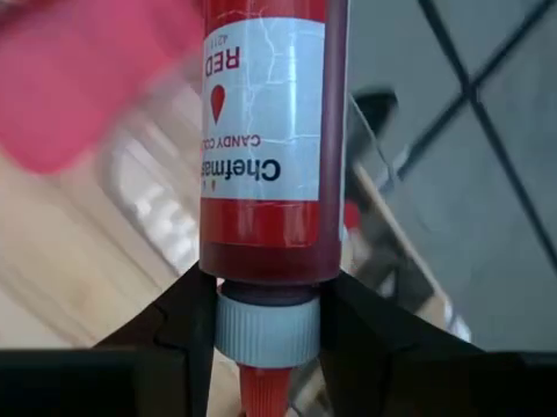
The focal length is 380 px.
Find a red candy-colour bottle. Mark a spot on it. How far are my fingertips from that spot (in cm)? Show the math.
Where the fingertips would meet: at (263, 274), depth ≈ 10.9 cm
Red candy-colour bottle: at (270, 127), depth ≈ 7.7 cm
Ahead = object depth - fingertip depth = 7.7 - 10.9 = -3.2 cm
Right of the fingertips ≈ -0.2 cm
Down from the fingertips ≈ -3.5 cm
Distance = sqrt(ahead^2 + right^2 + down^2) = sqrt((-3.2)^2 + (-0.2)^2 + (-3.5)^2) = 4.7 cm
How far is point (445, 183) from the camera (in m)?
1.69
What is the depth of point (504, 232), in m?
1.89
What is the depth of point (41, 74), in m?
0.25
